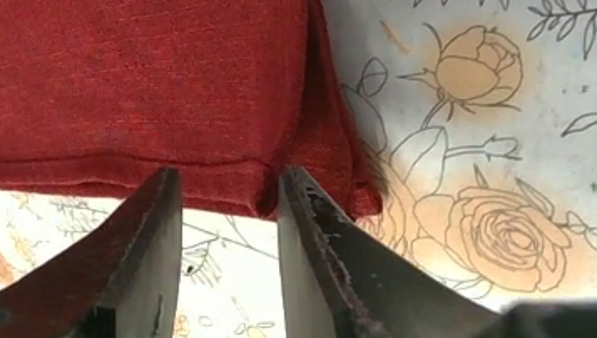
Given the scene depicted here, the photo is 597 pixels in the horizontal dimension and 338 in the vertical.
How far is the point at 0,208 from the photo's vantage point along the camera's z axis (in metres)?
0.33

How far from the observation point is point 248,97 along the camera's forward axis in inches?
7.16

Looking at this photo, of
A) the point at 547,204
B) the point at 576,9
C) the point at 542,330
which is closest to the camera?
the point at 542,330

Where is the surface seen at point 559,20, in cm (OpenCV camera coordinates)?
(4.6, -2.6, 13.0)

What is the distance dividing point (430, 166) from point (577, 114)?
0.119 ft

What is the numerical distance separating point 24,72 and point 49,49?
2.1 centimetres

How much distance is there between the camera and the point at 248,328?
0.24 meters

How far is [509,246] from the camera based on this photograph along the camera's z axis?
0.532 ft

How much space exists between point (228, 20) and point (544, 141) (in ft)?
0.25

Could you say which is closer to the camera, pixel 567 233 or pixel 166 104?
pixel 567 233

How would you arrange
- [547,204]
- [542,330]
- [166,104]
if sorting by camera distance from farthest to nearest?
[166,104] > [547,204] > [542,330]

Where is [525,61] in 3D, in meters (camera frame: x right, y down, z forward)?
(0.042, -0.020, 0.138)

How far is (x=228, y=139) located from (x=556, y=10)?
9.4cm

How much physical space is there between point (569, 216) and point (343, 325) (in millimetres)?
93

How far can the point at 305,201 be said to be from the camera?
4.70 inches

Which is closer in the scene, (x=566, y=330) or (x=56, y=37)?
(x=566, y=330)

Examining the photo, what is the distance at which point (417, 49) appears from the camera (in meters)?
0.15

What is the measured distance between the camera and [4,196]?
12.70 inches

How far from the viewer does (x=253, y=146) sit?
0.19 meters

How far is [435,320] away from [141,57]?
0.14 metres

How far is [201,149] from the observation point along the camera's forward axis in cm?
20.4

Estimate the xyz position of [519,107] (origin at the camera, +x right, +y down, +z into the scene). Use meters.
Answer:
(0.042, -0.012, 0.143)
